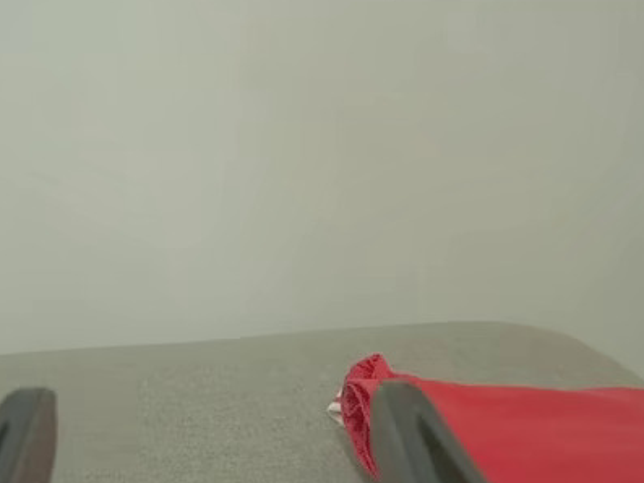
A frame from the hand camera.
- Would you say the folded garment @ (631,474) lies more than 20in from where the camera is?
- no
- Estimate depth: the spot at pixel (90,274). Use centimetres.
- about 60.7cm
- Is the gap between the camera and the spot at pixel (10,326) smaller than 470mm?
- no
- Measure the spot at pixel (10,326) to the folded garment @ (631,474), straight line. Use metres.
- about 0.470m
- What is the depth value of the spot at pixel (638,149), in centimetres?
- about 67.7cm
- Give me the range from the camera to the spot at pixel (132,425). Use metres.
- about 0.365m
